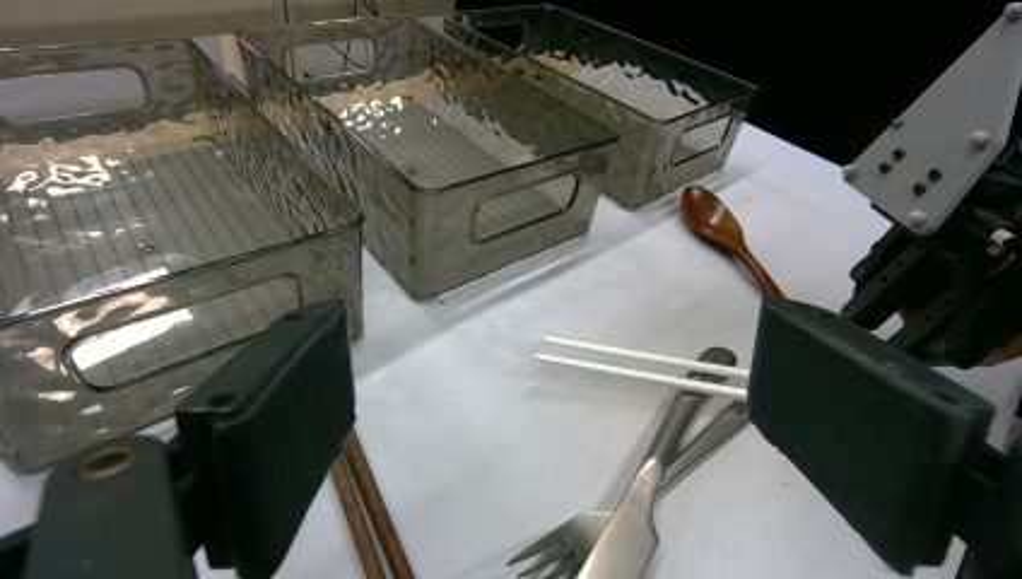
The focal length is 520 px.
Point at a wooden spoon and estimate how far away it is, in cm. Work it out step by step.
Pixel: (707, 215)
Edge pixels: (683, 191), (777, 285)
Size in pixels = sqrt((777 - 683)^2 + (285 - 191)^2) = 133 px
Physical size: about 10.2 cm
Distance from the camera = focal length * physical size / size in pixels = 520 * 10.2 / 133 = 39.9 cm
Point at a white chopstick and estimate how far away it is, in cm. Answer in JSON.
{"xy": [726, 370], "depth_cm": 28.8}
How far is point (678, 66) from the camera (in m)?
0.493
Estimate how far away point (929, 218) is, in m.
0.216
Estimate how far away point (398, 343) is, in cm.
28.2
